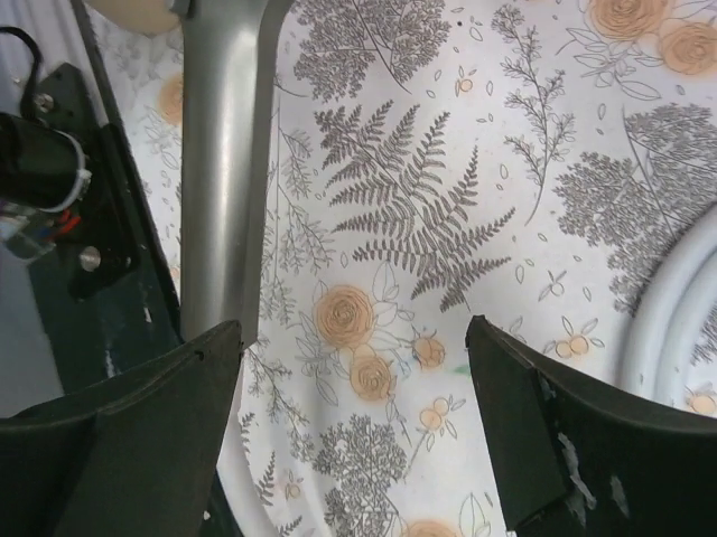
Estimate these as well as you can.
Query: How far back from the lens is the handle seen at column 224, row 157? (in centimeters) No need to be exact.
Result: Around 15 cm.
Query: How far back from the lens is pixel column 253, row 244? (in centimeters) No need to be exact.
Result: Around 17 cm.
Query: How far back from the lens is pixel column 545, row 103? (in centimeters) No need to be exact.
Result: Around 25 cm.
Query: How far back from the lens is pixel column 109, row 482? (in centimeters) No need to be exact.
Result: Around 7 cm.
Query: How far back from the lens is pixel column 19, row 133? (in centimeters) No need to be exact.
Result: Around 30 cm.
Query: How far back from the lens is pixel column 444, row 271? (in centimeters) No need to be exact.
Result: Around 26 cm.
